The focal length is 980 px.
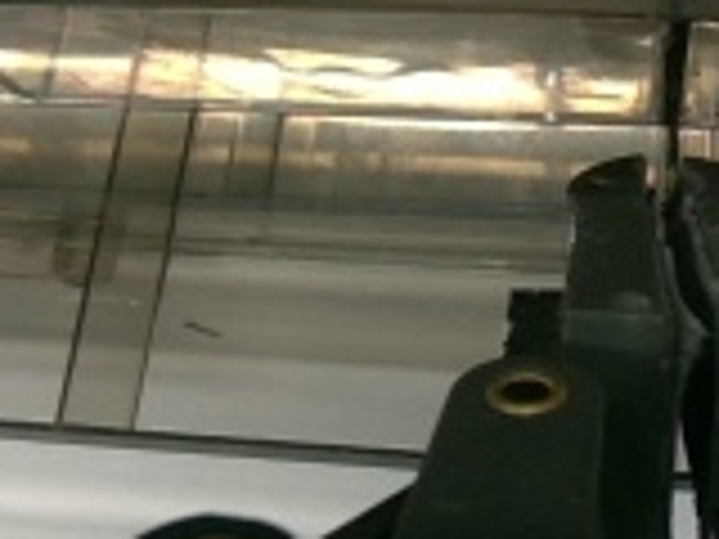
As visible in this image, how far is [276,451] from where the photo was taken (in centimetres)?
17.7

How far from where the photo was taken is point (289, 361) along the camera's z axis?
0.593ft

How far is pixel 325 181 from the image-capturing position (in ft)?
0.601

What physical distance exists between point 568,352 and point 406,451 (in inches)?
3.75

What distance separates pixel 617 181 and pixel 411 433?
80 millimetres

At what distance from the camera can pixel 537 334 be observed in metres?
0.085

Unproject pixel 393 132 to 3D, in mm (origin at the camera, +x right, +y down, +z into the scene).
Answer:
(7, -25, 179)

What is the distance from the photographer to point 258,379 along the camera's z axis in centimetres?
18.2

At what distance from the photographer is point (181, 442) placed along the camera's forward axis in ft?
0.598

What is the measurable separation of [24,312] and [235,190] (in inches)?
1.75

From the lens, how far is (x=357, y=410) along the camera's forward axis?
6.89 inches

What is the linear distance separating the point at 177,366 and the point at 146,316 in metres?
0.011

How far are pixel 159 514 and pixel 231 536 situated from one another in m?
0.123

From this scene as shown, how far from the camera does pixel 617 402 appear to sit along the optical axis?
75 mm

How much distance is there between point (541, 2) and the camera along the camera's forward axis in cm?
7.4

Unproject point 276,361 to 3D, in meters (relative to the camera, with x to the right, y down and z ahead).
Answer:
(-0.013, 0.016, 0.181)

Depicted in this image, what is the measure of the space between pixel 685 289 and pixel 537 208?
0.297ft

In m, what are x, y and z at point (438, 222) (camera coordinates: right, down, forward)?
(0.014, -0.008, 0.176)
